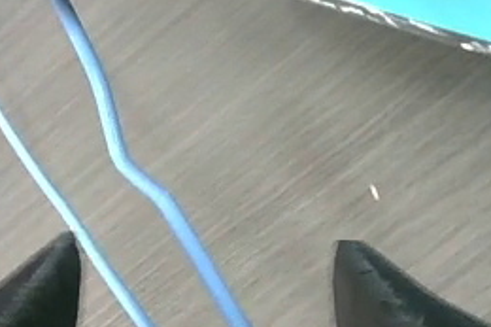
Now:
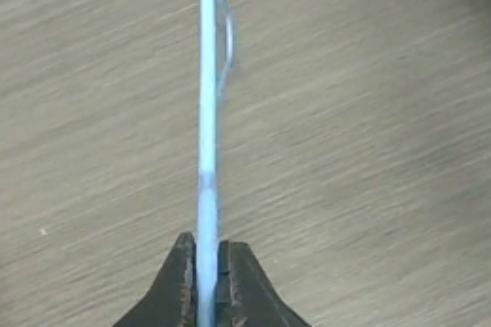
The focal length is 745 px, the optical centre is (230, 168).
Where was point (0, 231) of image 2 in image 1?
out of view
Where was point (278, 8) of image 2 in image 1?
[137, 87]
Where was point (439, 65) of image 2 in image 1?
[283, 99]
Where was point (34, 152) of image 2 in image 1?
out of view
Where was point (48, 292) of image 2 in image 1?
out of view
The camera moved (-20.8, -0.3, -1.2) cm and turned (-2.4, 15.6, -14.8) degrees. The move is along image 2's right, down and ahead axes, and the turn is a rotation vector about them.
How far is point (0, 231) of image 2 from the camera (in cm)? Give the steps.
In image 1: out of view, so can't triangulate
Estimated depth ≈ 44.7 cm
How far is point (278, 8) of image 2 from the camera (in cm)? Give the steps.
In image 1: (137, 87)
Lens distortion: small
With the camera's turn undone = (137, 87) rotated by (2.4, -15.6, 14.8) degrees = (-50, -2)
Shift in x = -50 − 278 = -328 px
Pixels from centre = -50 − 230 = -280 px
Depth = (focal length × move right − pixels from centre × move ahead) ÷ shift = (745 × (-20.8) − (-280) × (-1.2)) ÷ (-328) = (-15496 − 336) ÷ (-328) = -15832 ÷ (-328) = 48.3 cm
